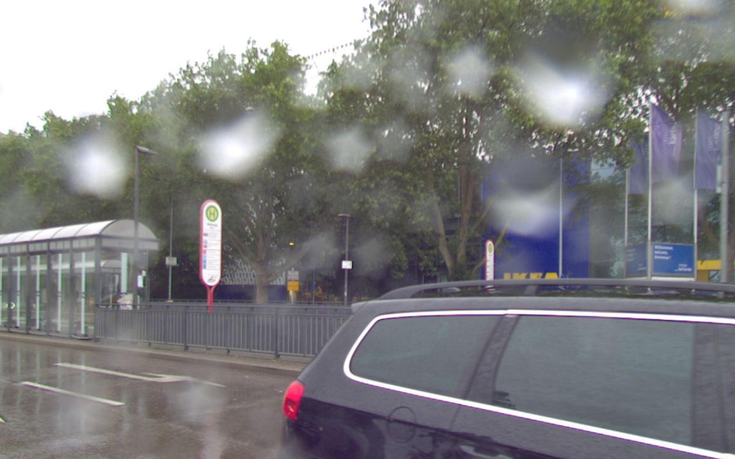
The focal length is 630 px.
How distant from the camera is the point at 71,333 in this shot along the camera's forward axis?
54.1 feet

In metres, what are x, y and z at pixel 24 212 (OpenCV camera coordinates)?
(-31.88, -1.51, 58.00)

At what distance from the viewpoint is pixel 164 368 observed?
1136 centimetres

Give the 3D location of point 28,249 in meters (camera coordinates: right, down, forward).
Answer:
(-10.06, 0.58, 18.41)

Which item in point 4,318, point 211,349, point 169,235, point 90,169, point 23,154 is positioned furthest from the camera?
point 23,154

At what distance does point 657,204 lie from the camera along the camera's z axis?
125 feet

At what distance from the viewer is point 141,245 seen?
16.8 meters

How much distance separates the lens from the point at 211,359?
1159cm

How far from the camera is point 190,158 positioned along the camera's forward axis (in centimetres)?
4227

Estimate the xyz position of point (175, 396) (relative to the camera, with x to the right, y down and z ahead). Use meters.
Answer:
(-4.14, 3.47, 13.18)

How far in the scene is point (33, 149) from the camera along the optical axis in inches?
2428

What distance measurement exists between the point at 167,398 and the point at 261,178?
27.8 metres

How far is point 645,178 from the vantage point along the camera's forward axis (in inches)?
1326

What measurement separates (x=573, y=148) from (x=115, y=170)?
27.4 m

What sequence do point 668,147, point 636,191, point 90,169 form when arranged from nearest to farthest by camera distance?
1. point 668,147
2. point 636,191
3. point 90,169

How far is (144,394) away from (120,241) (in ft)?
14.1

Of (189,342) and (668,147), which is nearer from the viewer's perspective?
(189,342)

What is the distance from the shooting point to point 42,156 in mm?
55550

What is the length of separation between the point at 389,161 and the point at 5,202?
4430cm

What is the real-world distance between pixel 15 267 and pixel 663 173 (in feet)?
90.2

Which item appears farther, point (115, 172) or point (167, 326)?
point (115, 172)

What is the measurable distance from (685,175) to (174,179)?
30.8m

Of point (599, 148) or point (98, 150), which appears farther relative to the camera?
point (98, 150)
